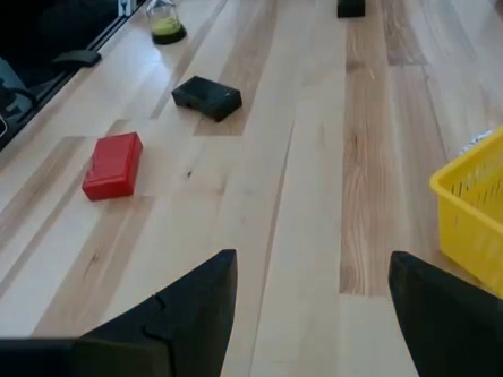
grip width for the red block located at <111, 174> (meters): 0.04
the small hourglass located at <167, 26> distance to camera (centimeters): 46
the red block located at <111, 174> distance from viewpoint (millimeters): 279
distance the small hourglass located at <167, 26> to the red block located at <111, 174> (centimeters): 27
